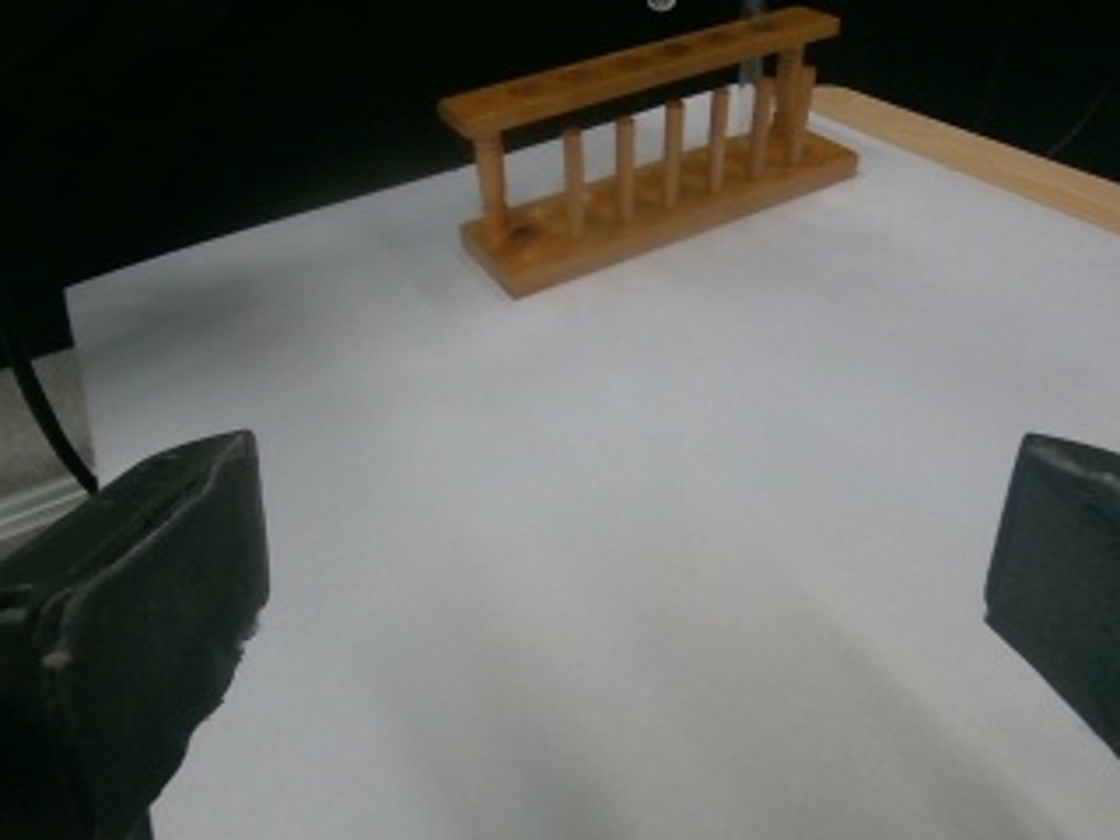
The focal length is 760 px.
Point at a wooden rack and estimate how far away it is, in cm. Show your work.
Pixel: (572, 232)
Edges: (629, 49), (678, 235)
Apparent size = √((678 - 629)² + (235 - 49)²) = 192 px
Real size ≈ 10.1 cm
Depth = focal length · real size / apparent size = 760 · 10.1 / 192 = 40.0 cm
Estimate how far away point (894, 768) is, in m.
0.209
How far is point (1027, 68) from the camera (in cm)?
128.1
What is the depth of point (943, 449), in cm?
29.5
